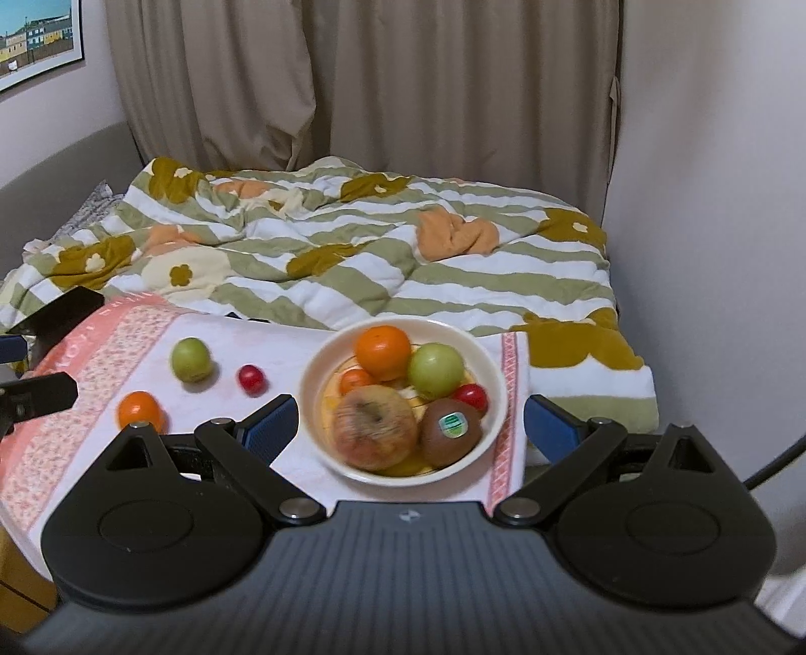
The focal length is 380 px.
Operator: Planning a pinch grasp: is the green apple @ [438, 365] narrower than the 4 centimetres finger gap?
Robot: No
Operator: Pick the farther one: the pink-bordered cloth @ [119, 351] or the small red fruit @ [471, 394]. Use a full sentence.
Robot: Looking at the pink-bordered cloth @ [119, 351] and the small red fruit @ [471, 394], the one further back is the pink-bordered cloth.
Operator: Camera distance of the green apple @ [438, 365], in cm? Use a full sentence.
Robot: The camera is separated from the green apple @ [438, 365] by 35.0 centimetres.
Operator: Could you tell me how far apart the small red fruit @ [471, 394] and the green apple @ [438, 365] really are, in cm? Use a full sentence.
Robot: The Euclidean distance from the small red fruit @ [471, 394] to the green apple @ [438, 365] measures 4.2 centimetres.
